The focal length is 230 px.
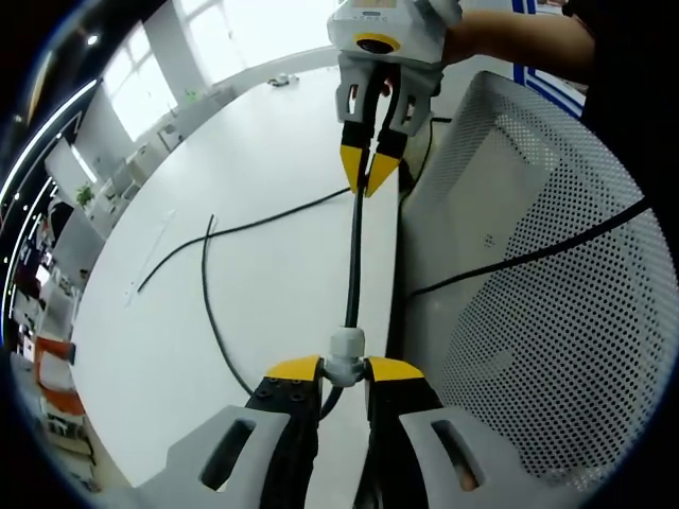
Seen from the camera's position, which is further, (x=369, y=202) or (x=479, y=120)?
(x=369, y=202)

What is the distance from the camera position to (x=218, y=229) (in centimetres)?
39.5

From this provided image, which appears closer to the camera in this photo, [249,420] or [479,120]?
[249,420]

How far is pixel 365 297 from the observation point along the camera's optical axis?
0.267 metres

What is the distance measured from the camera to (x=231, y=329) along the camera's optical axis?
0.275 meters

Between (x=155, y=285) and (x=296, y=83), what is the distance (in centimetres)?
133.0

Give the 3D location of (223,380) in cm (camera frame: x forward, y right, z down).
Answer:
(23.5, -15.8, 16.4)

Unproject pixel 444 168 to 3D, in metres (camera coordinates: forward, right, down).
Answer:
(0.221, 0.114, -0.099)

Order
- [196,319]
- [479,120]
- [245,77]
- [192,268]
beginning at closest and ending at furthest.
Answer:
[479,120]
[196,319]
[192,268]
[245,77]

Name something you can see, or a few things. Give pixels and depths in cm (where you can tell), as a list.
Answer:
- gland [345,351]: 10.8 cm
- cable [355,256]
- white mesh chair [509,266]

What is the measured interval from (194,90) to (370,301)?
2.955m

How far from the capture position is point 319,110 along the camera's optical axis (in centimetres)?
63.7

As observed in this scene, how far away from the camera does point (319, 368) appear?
99 millimetres

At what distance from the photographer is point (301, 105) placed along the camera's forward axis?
2.365ft

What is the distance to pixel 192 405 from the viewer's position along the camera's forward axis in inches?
8.44

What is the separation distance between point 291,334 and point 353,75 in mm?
279

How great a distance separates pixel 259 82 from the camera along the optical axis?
1.693 metres

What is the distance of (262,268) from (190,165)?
0.663 meters
